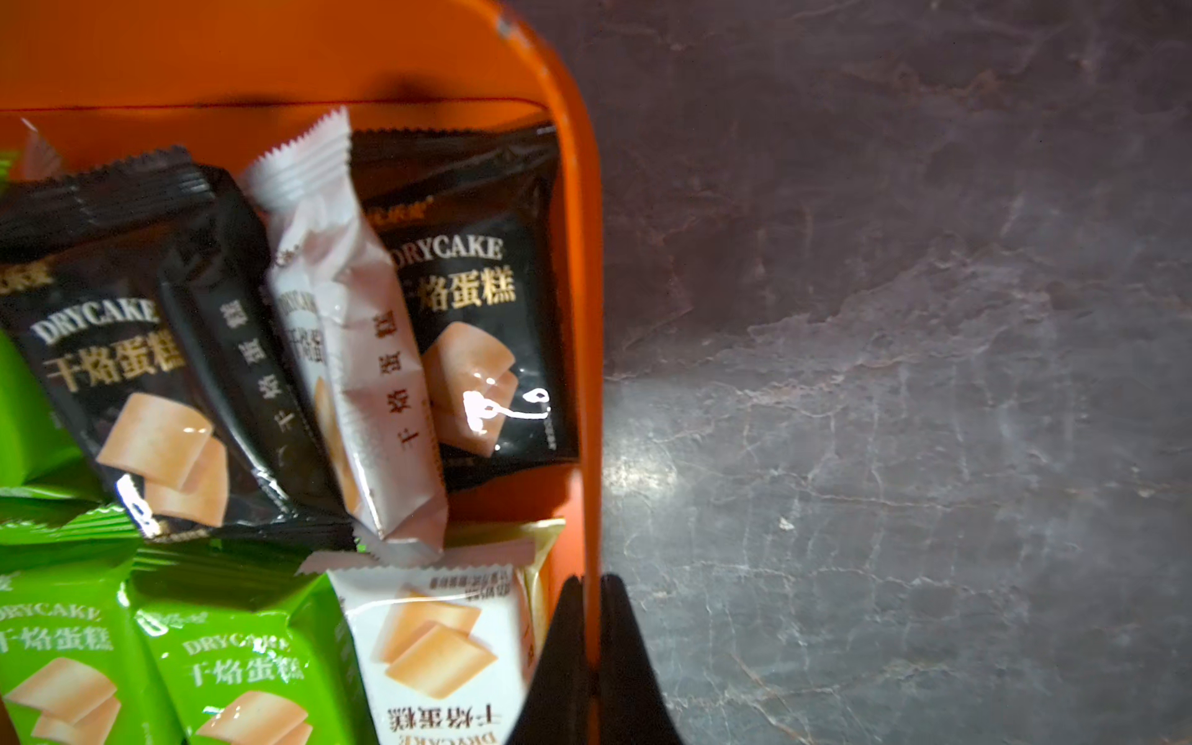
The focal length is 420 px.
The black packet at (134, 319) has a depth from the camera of 0.087 metres.
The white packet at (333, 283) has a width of 0.027 metres.
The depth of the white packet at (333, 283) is 0.083 metres.
